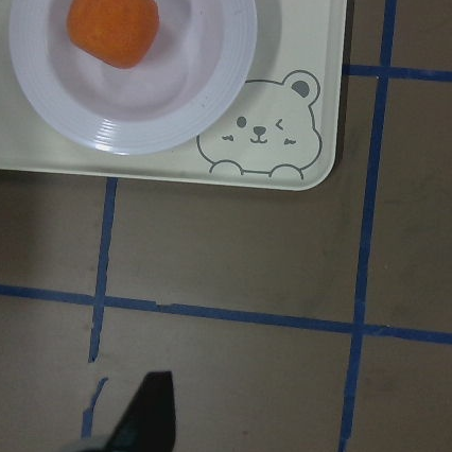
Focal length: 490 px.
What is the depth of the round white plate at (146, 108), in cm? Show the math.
Actual size ≈ 22.8 cm
Edges: (11, 50), (254, 50)
Size in pixels = 254 - 11 = 243 px
Distance = focal length × actual size / size in pixels = 490 × 22.8 / 243 = 46.0 cm
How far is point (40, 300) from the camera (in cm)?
46.7
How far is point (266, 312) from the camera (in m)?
0.458
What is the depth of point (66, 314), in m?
0.464
